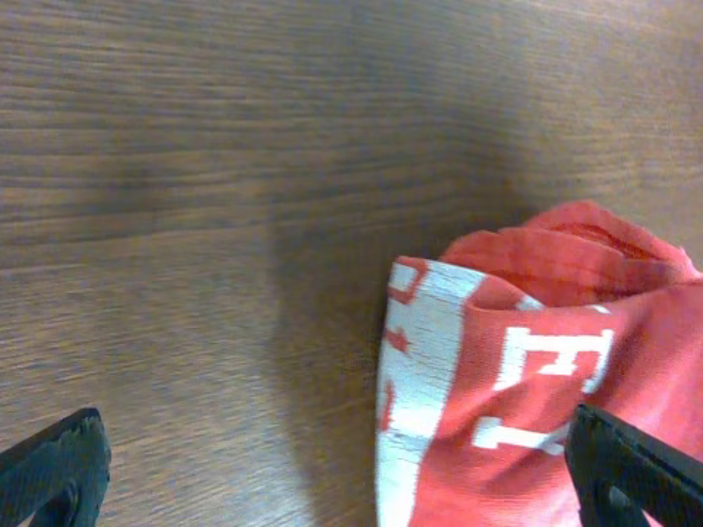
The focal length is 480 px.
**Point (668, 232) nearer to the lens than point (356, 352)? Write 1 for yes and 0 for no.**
0

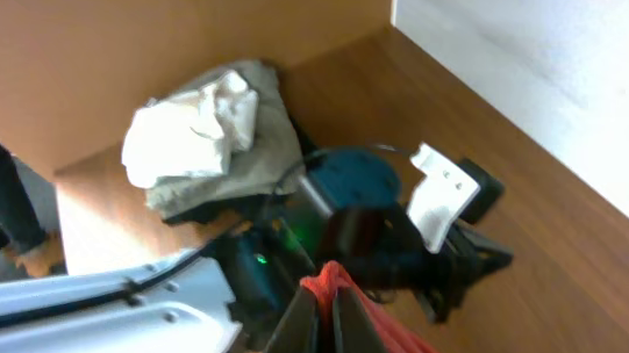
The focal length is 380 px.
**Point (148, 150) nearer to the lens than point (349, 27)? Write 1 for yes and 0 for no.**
1

